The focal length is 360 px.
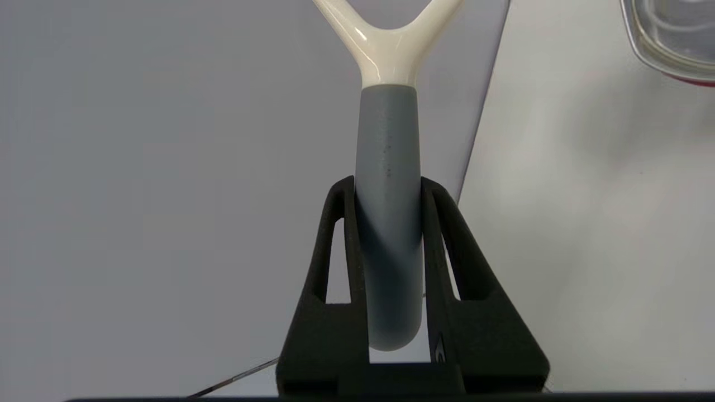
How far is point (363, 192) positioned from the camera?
4.29 inches

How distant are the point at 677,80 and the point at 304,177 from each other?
0.821 feet

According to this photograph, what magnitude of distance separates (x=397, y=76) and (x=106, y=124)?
0.638ft

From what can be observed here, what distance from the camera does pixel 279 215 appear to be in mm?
299

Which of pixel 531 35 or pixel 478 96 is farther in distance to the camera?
pixel 478 96

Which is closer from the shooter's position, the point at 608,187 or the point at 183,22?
the point at 183,22

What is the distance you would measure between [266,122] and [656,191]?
0.856 ft

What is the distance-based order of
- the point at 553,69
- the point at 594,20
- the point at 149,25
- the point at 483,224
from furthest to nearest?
the point at 483,224
the point at 553,69
the point at 594,20
the point at 149,25

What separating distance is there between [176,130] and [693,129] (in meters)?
0.312

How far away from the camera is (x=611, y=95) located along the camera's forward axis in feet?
0.767

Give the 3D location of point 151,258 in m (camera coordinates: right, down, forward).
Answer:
(-0.156, 0.039, 0.263)

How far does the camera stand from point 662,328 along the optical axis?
0.234 m

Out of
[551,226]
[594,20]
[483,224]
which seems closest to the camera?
[594,20]

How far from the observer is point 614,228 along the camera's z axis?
24.8 cm

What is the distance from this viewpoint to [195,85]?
0.747 ft

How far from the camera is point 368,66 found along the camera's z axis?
112mm

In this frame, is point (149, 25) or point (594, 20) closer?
point (149, 25)

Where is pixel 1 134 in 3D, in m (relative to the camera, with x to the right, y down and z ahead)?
(-0.196, -0.039, 0.194)

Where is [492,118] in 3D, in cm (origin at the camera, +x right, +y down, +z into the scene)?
(11.3, -7.7, 31.3)

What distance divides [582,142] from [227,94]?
0.814ft

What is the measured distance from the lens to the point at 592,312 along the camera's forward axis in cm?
27.1

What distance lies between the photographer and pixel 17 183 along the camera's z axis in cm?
20.7

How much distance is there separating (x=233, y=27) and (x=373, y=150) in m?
0.171
